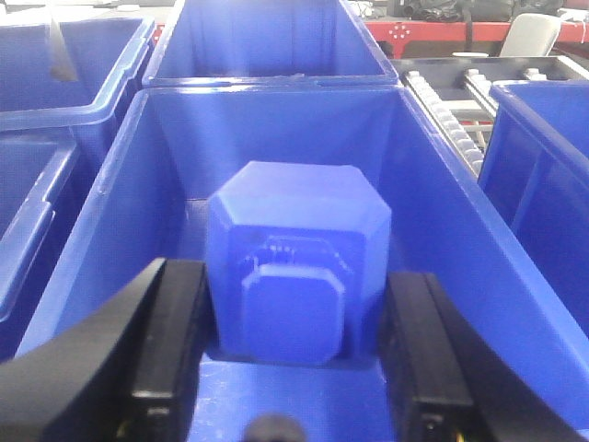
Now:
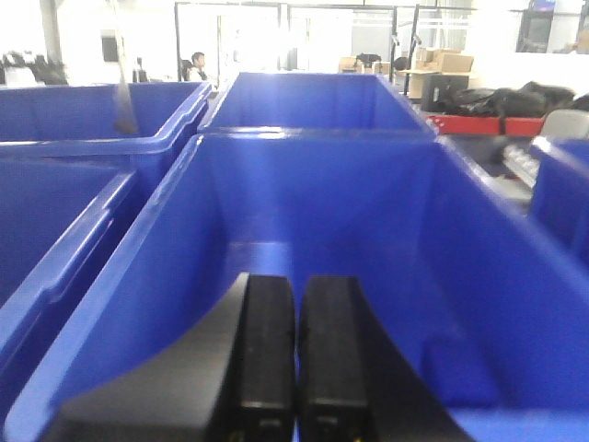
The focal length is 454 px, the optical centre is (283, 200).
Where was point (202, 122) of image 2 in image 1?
[147, 72]
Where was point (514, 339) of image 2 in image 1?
[463, 303]
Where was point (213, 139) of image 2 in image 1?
[159, 97]
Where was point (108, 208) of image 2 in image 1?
[48, 200]
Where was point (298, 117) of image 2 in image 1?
[255, 46]
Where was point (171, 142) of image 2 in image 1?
[113, 107]
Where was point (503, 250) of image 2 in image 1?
[456, 217]
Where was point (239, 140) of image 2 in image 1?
[188, 95]
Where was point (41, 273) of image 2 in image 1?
out of view
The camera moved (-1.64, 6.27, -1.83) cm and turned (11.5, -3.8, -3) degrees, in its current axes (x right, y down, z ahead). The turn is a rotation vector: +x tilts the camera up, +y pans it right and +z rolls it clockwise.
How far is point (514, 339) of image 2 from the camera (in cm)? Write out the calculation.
Same point in image 1: (463, 303)
Lens distortion: small
Corrected for the turn = (463, 303) rotated by (-11.5, 3.8, 3) degrees = (505, 421)
Disparity in y = 421 − 339 = 82 px
Pixels from centre = 421 − 200 = 221 px
Depth = (focal length × move down − pixels from centre × move ahead) ÷ disparity = (454 × 6.27 − 221 × (-1.83)) ÷ 82 = (2846.58 − (-404.43)) ÷ 82 = 3251.01 ÷ 82 = 39.6 cm
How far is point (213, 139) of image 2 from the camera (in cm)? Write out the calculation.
Same point in image 1: (159, 97)
Lens distortion: small
Corrected for the turn = (159, 97) rotated by (-11.5, 3.8, 3) degrees = (197, 185)
Disparity in y = 185 − 139 = 46 px
Pixels from centre = 185 − 200 = -15 px
Depth = (focal length × move down − pixels from centre × move ahead) ÷ disparity = (454 × 6.27 − (-15) × (-1.83)) ÷ 46 = (2846.58 − 27.45) ÷ 46 = 2819.13 ÷ 46 = 61.3 cm
